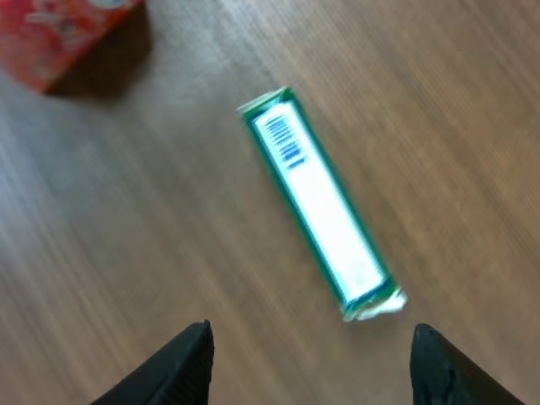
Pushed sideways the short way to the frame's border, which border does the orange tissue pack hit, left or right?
left
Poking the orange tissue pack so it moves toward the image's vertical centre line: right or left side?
left
